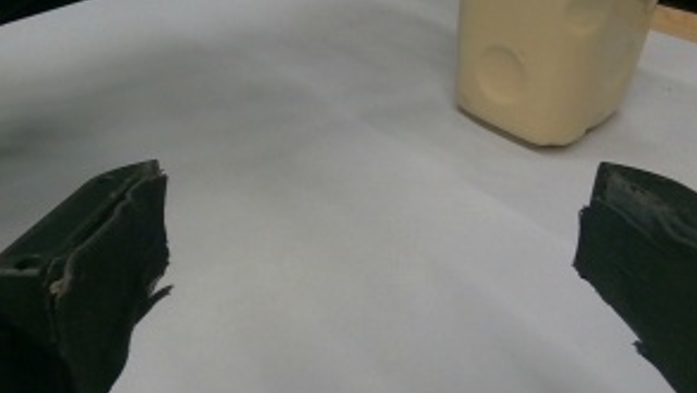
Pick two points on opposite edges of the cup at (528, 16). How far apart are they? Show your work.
Physical span ≈ 9.8 cm
Opposite edges: (460, 3), (644, 40)
Apparent span = √((644 - 460)² + (40 - 3)²) = 188 px
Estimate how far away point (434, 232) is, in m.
0.25
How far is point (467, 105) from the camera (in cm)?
31.4
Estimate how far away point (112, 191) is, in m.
0.08
